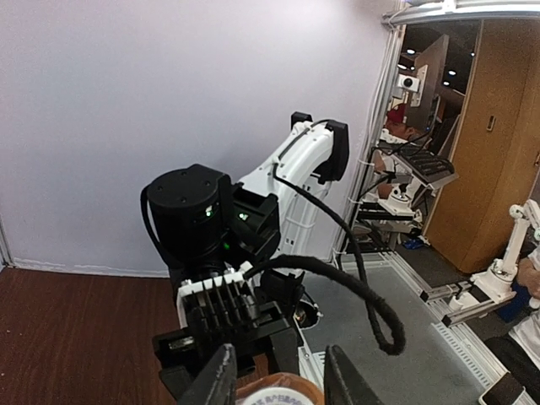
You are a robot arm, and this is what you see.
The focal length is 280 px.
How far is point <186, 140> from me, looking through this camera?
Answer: 0.60 metres or so.
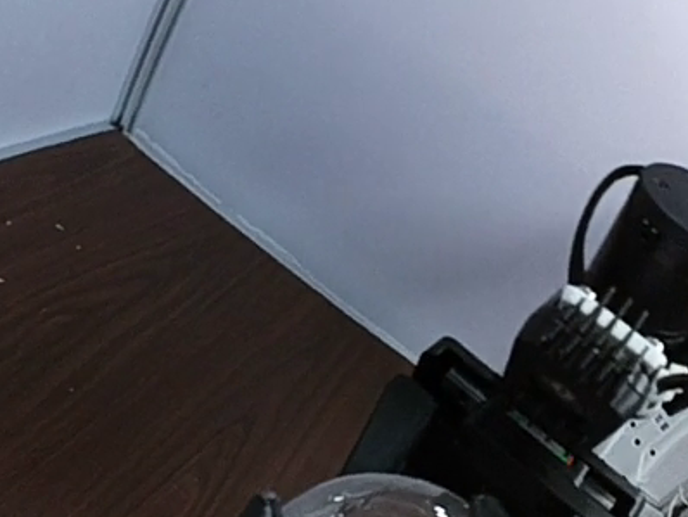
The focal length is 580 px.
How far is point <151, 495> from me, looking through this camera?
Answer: 0.42 metres or so.
